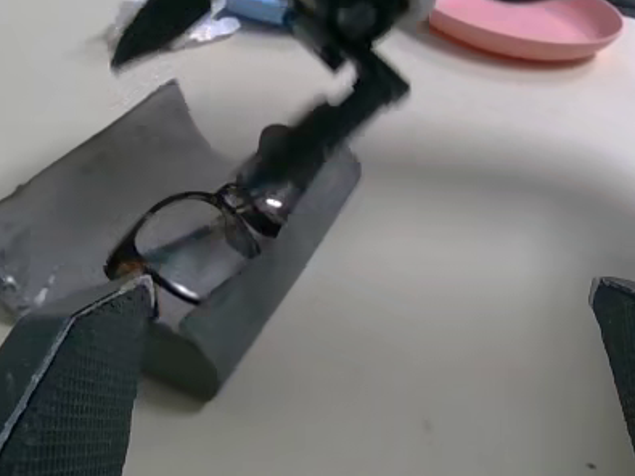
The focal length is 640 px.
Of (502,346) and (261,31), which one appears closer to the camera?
(502,346)

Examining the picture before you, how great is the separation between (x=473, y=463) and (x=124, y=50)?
8.60 inches

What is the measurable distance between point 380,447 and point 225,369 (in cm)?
6.3

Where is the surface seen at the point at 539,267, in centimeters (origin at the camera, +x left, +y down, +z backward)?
(-11.2, 1.5, -31.8)

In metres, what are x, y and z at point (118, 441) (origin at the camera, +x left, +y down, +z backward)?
(0.027, 0.028, -0.086)

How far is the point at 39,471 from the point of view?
0.06m

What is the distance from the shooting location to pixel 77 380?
2.93 inches

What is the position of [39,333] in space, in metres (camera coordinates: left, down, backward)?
(0.033, 0.011, -0.074)

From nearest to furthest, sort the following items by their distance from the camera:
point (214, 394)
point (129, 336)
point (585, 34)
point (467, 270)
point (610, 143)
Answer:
point (129, 336) < point (214, 394) < point (467, 270) < point (610, 143) < point (585, 34)

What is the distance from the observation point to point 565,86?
0.50m

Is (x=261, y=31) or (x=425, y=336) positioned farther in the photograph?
(x=261, y=31)

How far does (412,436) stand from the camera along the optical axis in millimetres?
235

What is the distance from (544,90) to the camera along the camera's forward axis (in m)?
0.48

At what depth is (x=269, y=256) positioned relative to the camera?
25.5 cm

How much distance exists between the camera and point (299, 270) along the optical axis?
292 millimetres

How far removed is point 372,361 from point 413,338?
24 mm

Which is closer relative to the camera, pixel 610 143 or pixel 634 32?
pixel 610 143

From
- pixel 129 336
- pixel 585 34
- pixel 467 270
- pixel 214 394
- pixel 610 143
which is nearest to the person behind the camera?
pixel 129 336

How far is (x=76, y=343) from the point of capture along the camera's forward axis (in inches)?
2.96

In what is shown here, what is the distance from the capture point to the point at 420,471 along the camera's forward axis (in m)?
0.22

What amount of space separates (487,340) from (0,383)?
0.24 metres

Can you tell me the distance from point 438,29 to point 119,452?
1.729 ft

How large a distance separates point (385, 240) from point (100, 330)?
24.5 cm
